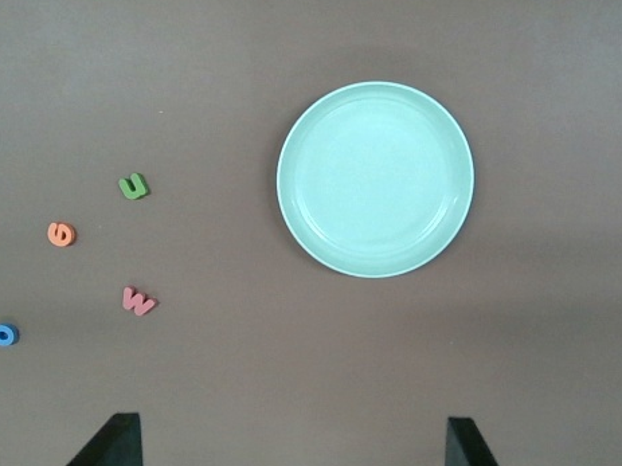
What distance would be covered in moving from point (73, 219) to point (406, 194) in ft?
1.17

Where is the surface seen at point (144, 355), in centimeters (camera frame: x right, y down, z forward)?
(-19.0, 14.0, 59.9)

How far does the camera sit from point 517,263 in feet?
1.83

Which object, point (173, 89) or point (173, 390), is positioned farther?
point (173, 390)

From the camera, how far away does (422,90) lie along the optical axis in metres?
0.53

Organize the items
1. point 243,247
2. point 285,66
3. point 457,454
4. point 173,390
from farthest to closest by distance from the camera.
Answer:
1. point 173,390
2. point 243,247
3. point 285,66
4. point 457,454

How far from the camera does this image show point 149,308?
580 mm

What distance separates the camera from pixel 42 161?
1.827 feet

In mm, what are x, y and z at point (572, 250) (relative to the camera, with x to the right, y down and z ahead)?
(284, 19, 551)

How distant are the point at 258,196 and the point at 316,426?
0.912ft

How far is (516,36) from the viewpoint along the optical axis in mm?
510

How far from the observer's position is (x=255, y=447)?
24.30 inches

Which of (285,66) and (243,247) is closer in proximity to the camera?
(285,66)

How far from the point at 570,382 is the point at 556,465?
0.11 m

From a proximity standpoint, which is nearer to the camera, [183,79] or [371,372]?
[183,79]

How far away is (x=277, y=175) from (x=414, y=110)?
0.15 m

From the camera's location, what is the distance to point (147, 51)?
0.53 metres

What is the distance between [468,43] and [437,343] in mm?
321

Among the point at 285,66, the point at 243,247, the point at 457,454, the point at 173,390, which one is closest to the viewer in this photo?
the point at 457,454

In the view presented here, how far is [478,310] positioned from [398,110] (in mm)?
237

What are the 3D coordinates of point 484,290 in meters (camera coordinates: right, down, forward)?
(0.191, 0.064, 0.565)

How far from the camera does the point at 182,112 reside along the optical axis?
0.54 meters

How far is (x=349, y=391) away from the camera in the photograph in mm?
597
